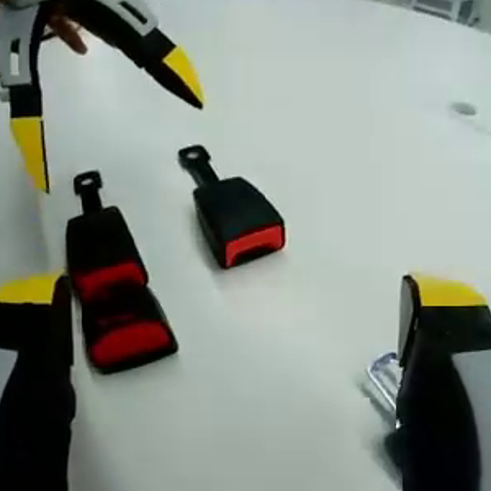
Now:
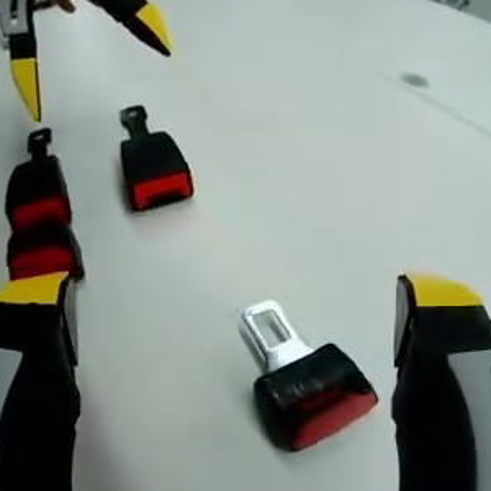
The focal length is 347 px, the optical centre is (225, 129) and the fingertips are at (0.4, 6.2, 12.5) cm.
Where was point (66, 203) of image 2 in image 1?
[140, 264]
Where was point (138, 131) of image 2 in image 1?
[204, 176]
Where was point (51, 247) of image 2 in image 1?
[136, 317]
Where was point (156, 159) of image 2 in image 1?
[240, 210]
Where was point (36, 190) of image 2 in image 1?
[103, 252]
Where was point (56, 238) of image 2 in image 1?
[138, 305]
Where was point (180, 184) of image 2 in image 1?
[273, 237]
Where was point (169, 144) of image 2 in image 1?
[250, 192]
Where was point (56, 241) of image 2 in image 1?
[138, 308]
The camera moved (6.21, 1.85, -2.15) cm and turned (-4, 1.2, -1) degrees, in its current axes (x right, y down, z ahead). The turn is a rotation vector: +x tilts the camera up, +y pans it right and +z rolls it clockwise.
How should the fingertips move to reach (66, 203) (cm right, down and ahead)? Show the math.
Same point in image 1: (140, 264)
Lens distortion: too large to triangulate
Depth ~ 24.9 cm
Right of the camera ~ -12.5 cm
Down from the camera ~ 5.9 cm
Offset = (right, down, depth) - fingertips = (-12.5, 5.9, 24.9) - (0.4, 6.2, 12.5) = (-12.9, -0.3, 12.4) cm
Between the fingers? no
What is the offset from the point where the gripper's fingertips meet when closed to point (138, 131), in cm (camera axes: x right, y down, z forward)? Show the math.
Same point in image 1: (204, 176)
Lens distortion: small
Corrected for the turn = (204, 176) rotated by (4, -1.2, 1) degrees = (196, 151)
Shift in x = 196 - 138 = 58 px
Pixels from centre = 196 - 225 = -29 px
Depth = (focal length * move right - pixels from centre * move ahead) / shift = (347 * 6.21 - (-29) * (-2.15)) / 58 = (2154.87 - 62.35) / 58 = 2092.52 / 58 = 36.1 cm
Right of the camera ~ -9.2 cm
Down from the camera ~ 0.2 cm
Offset = (right, down, depth) - fingertips = (-9.2, 0.2, 36.1) - (0.4, 6.2, 12.5) = (-9.6, -6.0, 23.6) cm
Between the fingers? no
